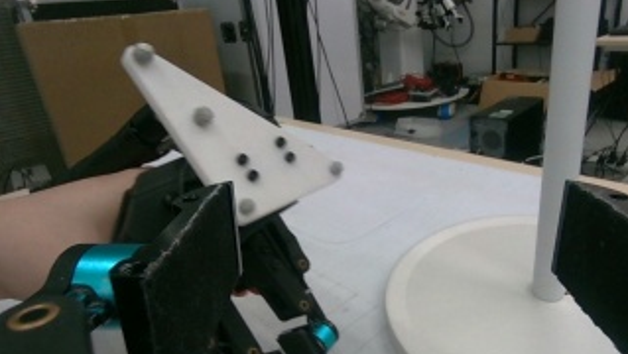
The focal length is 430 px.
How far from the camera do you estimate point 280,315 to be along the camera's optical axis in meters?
0.22

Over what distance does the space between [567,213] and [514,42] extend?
3.42 metres

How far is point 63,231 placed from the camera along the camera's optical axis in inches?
7.69

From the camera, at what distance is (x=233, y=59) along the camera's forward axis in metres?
2.50

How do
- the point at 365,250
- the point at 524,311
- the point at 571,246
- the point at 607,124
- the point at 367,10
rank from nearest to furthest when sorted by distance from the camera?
the point at 571,246, the point at 524,311, the point at 365,250, the point at 607,124, the point at 367,10

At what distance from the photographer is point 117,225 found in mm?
198

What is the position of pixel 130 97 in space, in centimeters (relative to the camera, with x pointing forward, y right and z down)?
(193.2, -78.5, -34.3)

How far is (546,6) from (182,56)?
8.702 ft

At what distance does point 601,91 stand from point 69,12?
9.024 ft

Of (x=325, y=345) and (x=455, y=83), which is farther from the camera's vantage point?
(x=455, y=83)

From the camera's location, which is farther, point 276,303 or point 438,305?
point 438,305

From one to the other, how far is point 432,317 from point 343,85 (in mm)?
2586

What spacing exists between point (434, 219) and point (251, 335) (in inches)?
9.25

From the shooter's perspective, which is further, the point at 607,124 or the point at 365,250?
the point at 607,124

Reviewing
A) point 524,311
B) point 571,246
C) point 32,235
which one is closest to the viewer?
point 571,246

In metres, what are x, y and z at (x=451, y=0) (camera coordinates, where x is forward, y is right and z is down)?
(3.101, 1.017, -1.296)

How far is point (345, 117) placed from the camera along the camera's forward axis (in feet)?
9.26

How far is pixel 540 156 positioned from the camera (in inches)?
65.88

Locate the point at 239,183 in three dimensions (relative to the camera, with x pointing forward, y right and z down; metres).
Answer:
(0.158, -0.027, 0.003)

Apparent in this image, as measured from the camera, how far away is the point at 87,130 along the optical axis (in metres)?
1.89

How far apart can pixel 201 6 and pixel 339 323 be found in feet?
8.31

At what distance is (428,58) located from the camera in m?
3.70

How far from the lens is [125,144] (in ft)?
0.75
